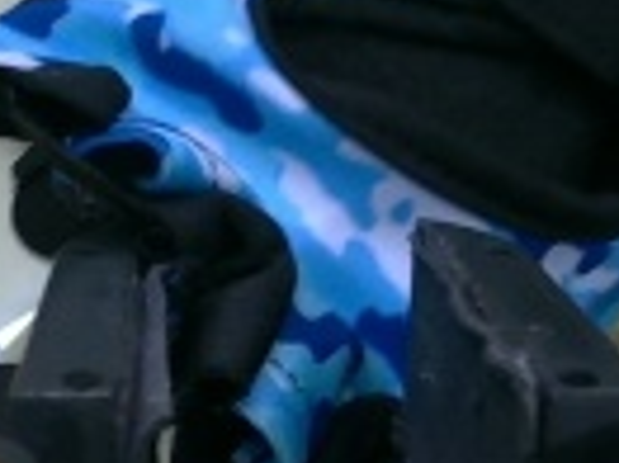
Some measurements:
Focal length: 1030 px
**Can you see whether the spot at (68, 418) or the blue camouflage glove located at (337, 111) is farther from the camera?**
The more distant is the blue camouflage glove located at (337, 111).

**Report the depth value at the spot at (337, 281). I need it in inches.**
About 4.9 in from the camera.

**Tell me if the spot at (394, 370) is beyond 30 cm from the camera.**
No.

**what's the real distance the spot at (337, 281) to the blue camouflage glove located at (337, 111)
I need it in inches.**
Roughly 0.9 in.

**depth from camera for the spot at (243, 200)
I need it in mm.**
It's about 123 mm away.

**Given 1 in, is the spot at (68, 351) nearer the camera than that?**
No.

